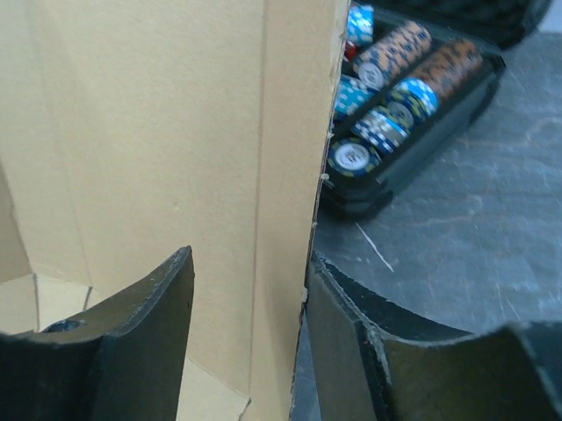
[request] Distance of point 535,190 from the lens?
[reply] Depth: 33.4 centimeters.
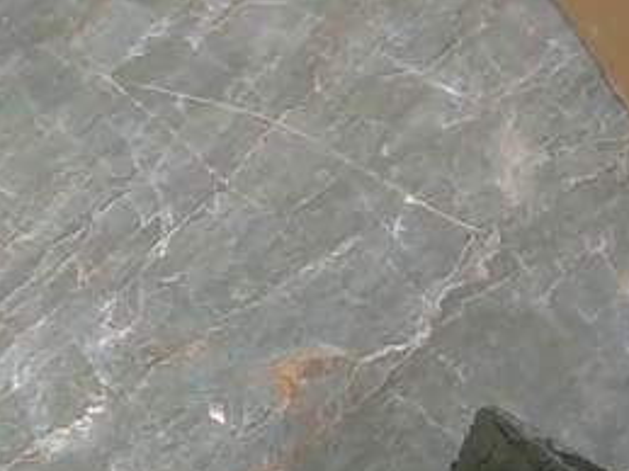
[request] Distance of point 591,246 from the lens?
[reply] Depth: 25.6 centimeters.
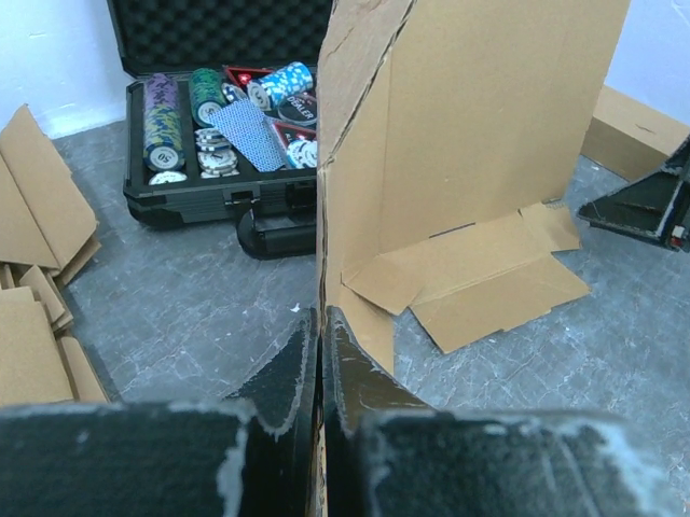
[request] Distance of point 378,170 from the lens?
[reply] Depth: 39.6 centimeters.
